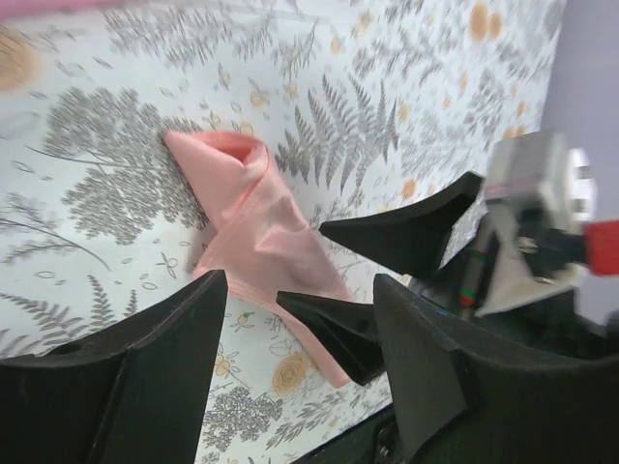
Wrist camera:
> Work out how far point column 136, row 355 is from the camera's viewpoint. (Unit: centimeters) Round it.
Around 7 centimeters
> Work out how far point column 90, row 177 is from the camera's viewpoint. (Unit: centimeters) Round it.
Around 21 centimeters
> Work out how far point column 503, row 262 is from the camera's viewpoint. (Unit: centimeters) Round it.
Around 18 centimeters
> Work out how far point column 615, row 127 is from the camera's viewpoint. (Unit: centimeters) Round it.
Around 57 centimeters
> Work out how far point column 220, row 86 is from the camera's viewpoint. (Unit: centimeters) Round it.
Around 25 centimeters
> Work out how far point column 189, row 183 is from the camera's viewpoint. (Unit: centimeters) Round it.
Around 25 centimeters
